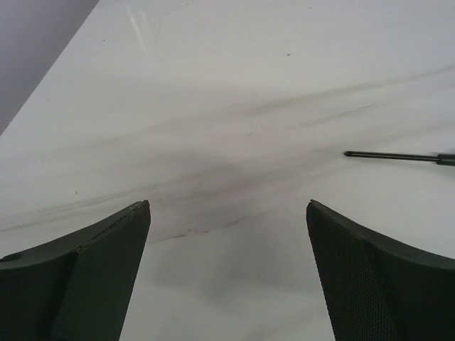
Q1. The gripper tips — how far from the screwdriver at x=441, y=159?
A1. 7.2 inches

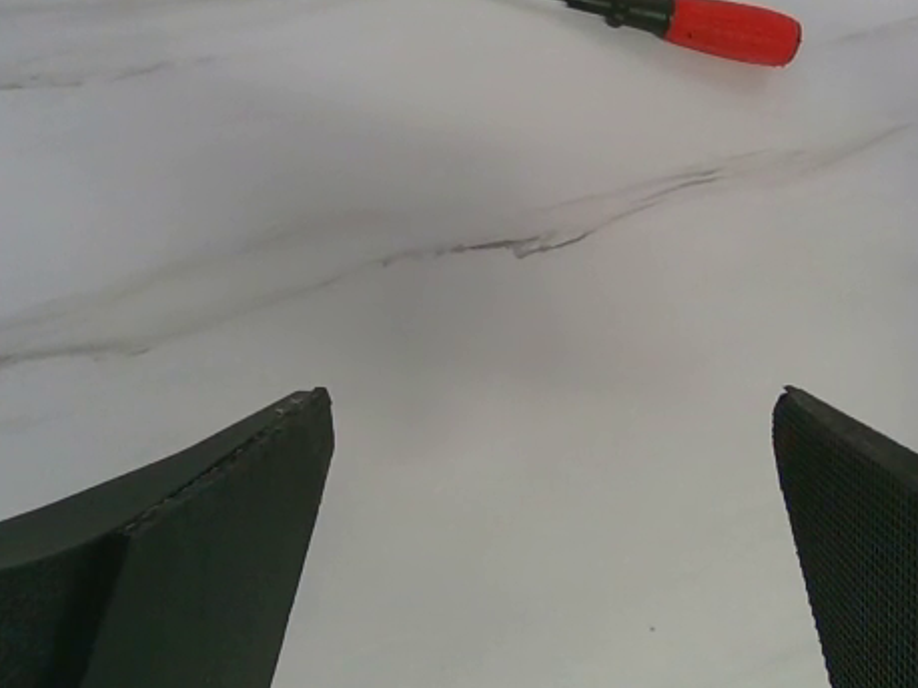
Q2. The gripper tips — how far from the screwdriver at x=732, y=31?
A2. 9.1 inches

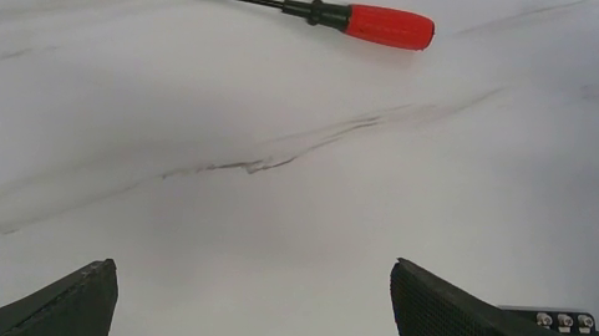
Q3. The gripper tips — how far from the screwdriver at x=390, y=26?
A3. 9.0 inches

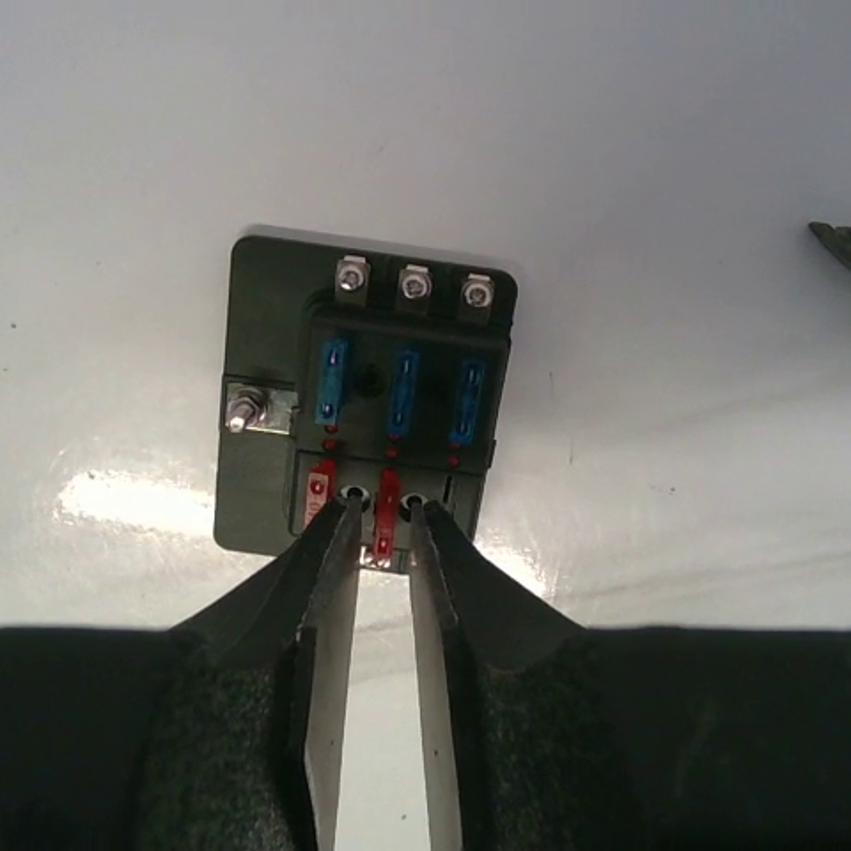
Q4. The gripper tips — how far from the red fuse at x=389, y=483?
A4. 0.7 inches

